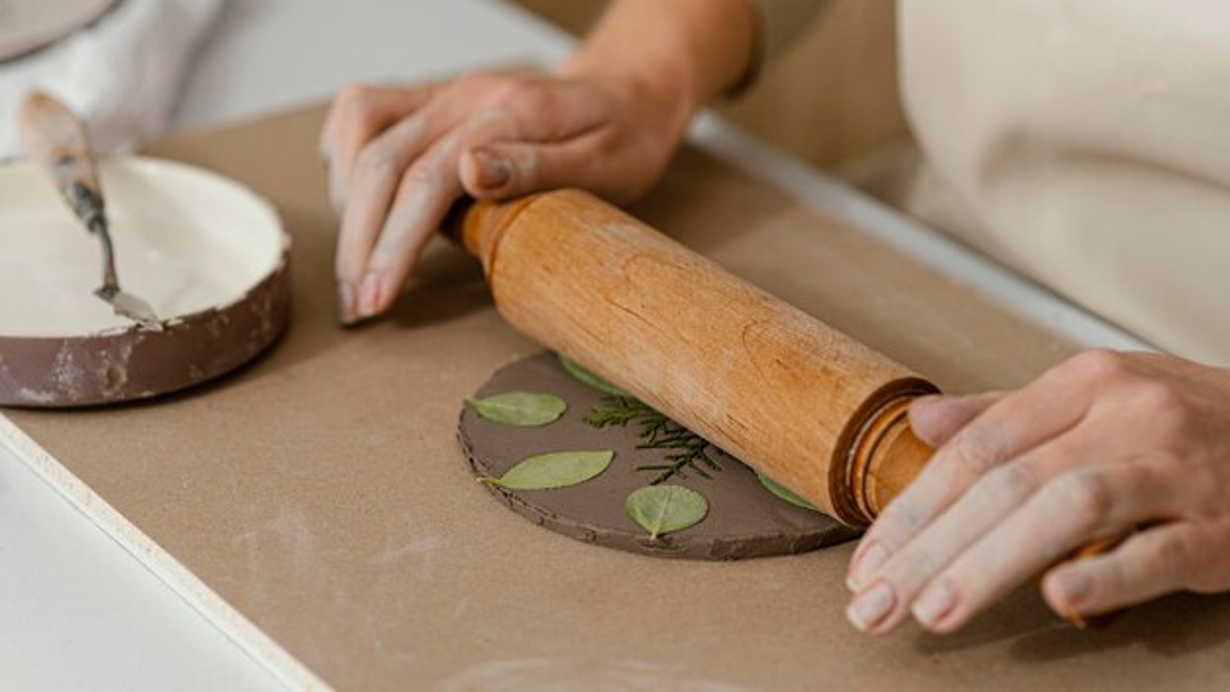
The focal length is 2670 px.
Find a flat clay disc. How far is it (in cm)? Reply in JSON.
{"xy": [610, 490], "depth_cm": 116.4}
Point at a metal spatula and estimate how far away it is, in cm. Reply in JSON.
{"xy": [79, 189], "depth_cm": 133.7}
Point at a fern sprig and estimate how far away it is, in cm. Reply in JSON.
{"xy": [657, 437], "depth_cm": 120.8}
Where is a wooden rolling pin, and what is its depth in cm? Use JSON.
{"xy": [706, 350], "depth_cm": 116.6}
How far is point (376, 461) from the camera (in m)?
1.205
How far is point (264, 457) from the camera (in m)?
1.209
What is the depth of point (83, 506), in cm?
119.0
